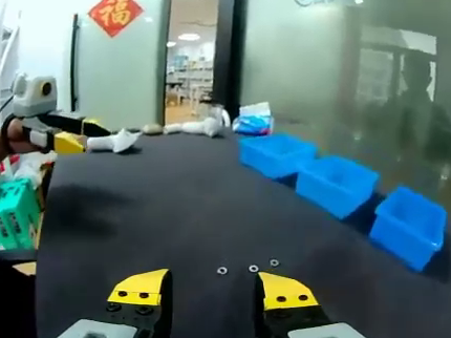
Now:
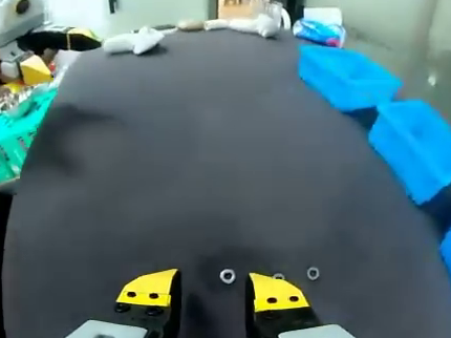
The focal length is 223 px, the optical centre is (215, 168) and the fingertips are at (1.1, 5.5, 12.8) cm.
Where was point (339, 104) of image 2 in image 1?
[270, 175]
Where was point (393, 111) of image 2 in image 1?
[312, 168]
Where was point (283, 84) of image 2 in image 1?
[230, 169]
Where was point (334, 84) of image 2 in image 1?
[265, 162]
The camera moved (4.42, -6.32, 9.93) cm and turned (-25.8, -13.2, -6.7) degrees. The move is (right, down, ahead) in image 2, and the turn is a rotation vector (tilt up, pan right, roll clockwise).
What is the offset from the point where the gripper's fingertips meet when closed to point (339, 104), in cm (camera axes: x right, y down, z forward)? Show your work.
In image 1: (270, 175)
Lens distortion: too large to triangulate
Depth ≈ 26.5 cm
Right of the camera ≈ 17.1 cm
Down from the camera ≈ -8.9 cm
Offset = (right, down, depth) − fingertips = (17.1, -8.9, 26.5) − (1.1, 5.5, 12.8) = (16.0, -14.4, 13.7) cm
Between the fingers? no
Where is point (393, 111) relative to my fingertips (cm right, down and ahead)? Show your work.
In image 1: (312, 168)
Lens distortion: too large to triangulate
Depth ≈ 20.5 cm
Right of the camera ≈ 22.3 cm
Down from the camera ≈ -7.1 cm
Offset = (right, down, depth) − fingertips = (22.3, -7.1, 20.5) − (1.1, 5.5, 12.8) = (21.2, -12.6, 7.7) cm
Between the fingers? no
